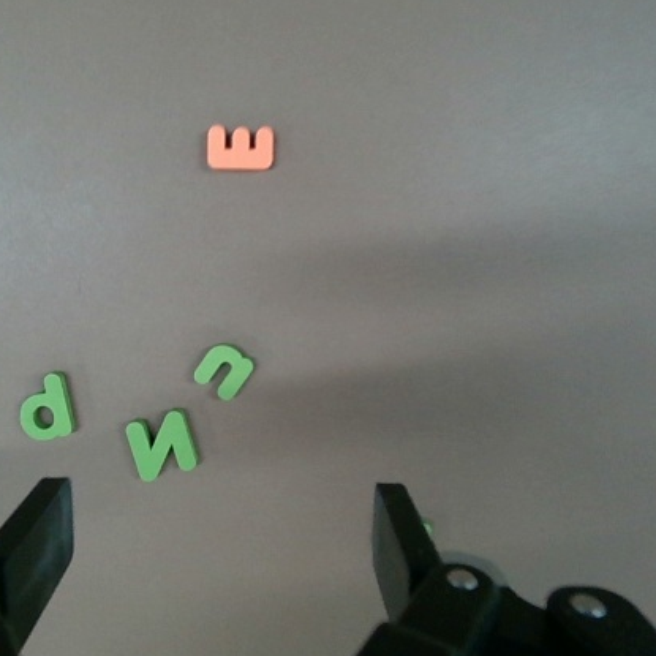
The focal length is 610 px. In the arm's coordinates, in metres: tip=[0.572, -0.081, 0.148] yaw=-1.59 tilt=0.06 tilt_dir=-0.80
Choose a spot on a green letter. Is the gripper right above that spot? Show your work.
Green letter: at (173, 435)
Spot straight below the gripper: (228, 399)
Offset right in the picture ≈ -0.029 m
Offset up in the picture ≈ -0.018 m
Picture right, in the arm's axes = (cos(yaw), sin(yaw)) = (cos(-1.59), sin(-1.59)) = (-0.019, -1.000)
Picture up, in the arm's axes = (-sin(yaw), cos(yaw)) = (1.000, -0.019)
Move = offset right × picture right + offset up × picture up = -0.029 × (-0.019, -1.000) + (-0.018) × (1.000, -0.019) = (-0.017, 0.029) m
New position = tip + move = (0.572, -0.081) + (-0.017, 0.029) = (0.555, -0.052) m
Length of the move = √((-0.017)² + 0.029²) = 0.034 m
Lined up (within 0.02 m)? 0.034 ≥ 0.02, so no
